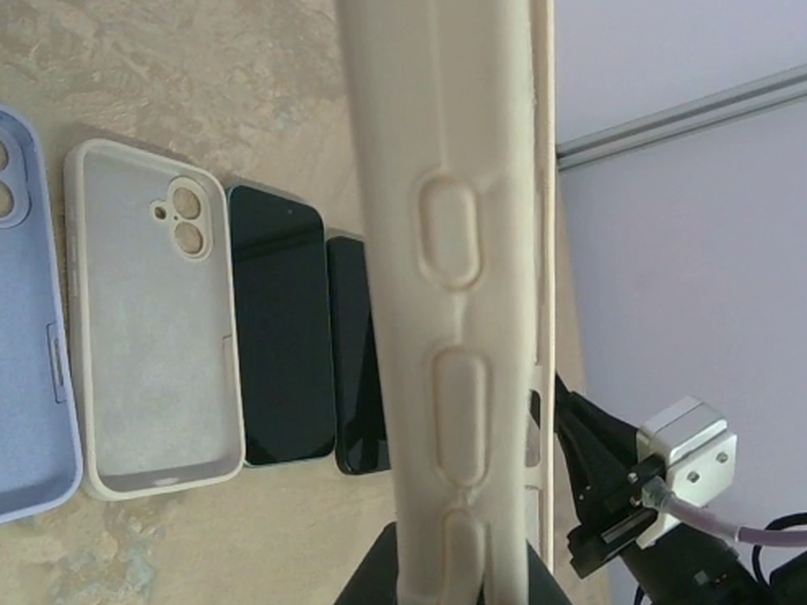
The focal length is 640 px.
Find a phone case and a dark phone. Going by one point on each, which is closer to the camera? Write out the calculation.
Phone case: pixel (150, 274), depth ≈ 28.4 cm
Dark phone: pixel (275, 231), depth ≈ 34.8 cm
Comparison: 28.4 < 34.8
Answer: phone case
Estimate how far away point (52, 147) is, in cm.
25.9
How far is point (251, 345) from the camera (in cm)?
32.2
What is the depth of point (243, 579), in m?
0.303
